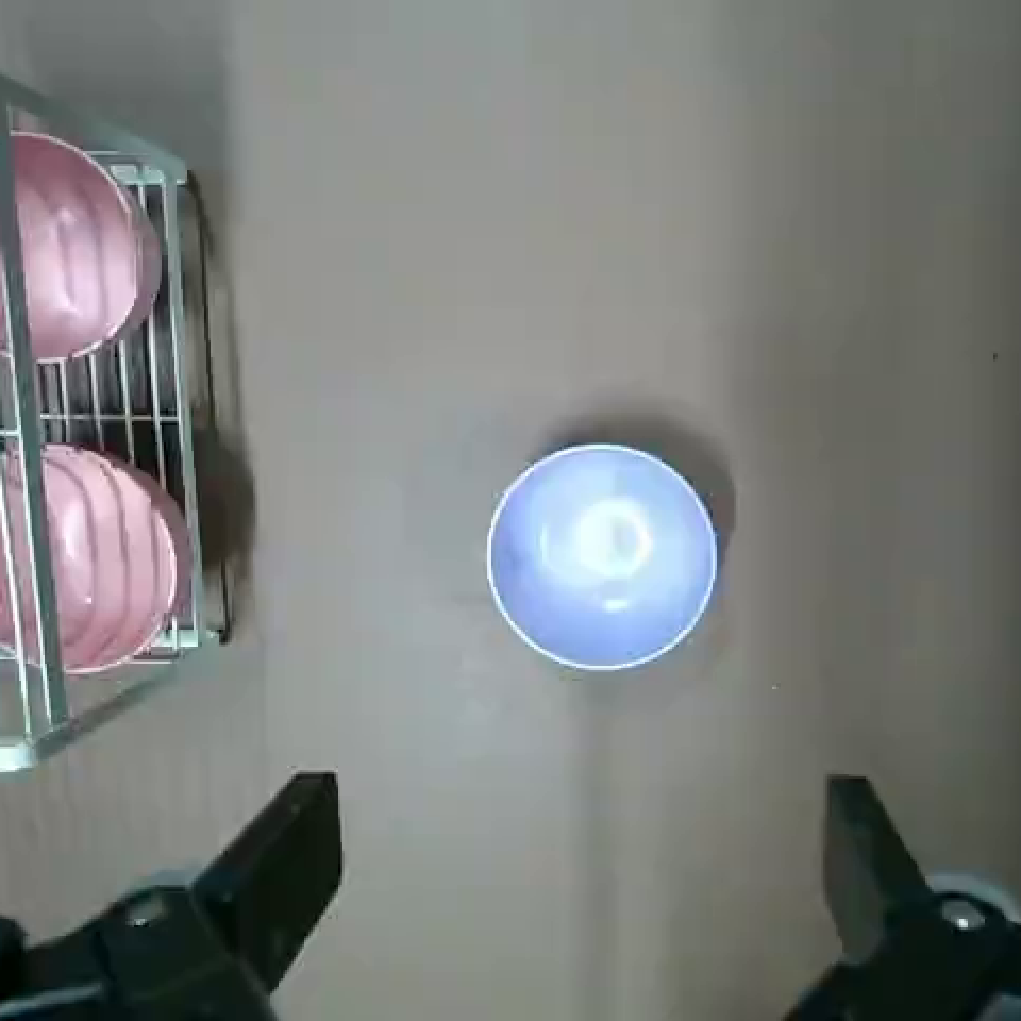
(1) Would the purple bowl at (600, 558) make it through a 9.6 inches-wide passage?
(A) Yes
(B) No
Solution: A
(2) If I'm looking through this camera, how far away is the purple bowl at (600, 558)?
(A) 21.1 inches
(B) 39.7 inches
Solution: A
